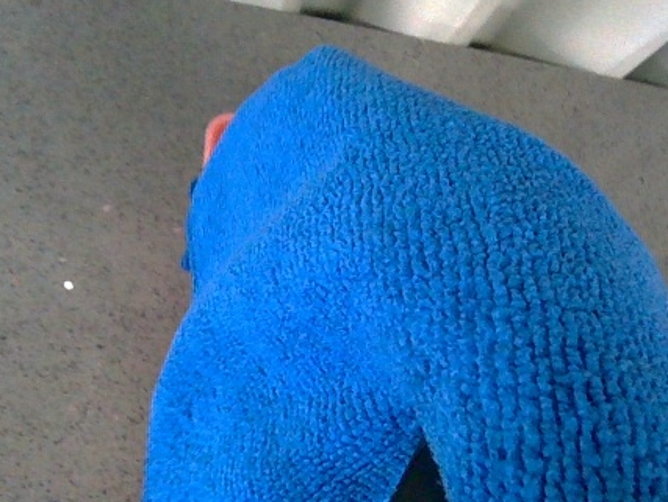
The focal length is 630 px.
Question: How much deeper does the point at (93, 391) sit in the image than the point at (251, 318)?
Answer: My estimate is 11.1 inches.

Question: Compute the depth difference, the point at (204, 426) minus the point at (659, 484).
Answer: The point at (204, 426) is 3.0 inches farther back.

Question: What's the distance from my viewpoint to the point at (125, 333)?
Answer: 16.6 inches.

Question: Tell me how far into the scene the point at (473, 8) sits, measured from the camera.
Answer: Depth: 18.7 inches.

